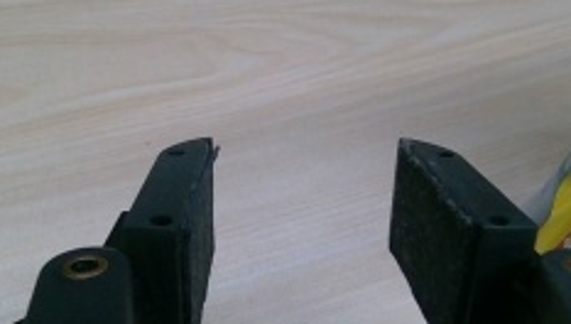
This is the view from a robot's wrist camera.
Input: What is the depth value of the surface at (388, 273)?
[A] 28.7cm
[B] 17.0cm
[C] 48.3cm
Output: B
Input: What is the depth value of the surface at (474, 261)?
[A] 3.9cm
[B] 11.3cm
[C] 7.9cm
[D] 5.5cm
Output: C
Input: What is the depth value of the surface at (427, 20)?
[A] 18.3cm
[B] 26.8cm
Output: B
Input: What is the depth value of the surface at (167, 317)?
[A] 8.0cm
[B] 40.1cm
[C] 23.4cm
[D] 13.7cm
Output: A
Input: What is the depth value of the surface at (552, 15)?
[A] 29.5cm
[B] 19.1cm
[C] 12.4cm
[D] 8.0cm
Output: A
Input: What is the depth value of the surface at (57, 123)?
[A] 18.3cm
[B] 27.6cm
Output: A
